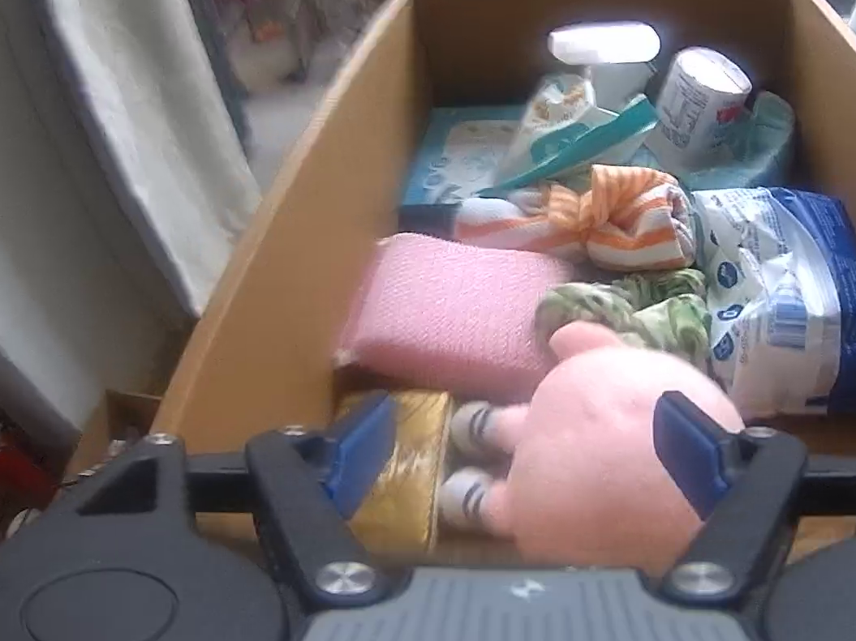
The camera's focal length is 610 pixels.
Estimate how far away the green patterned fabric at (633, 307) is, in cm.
27.5
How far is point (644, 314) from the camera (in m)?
0.27
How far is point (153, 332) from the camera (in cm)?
71.6
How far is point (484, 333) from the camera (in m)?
0.27
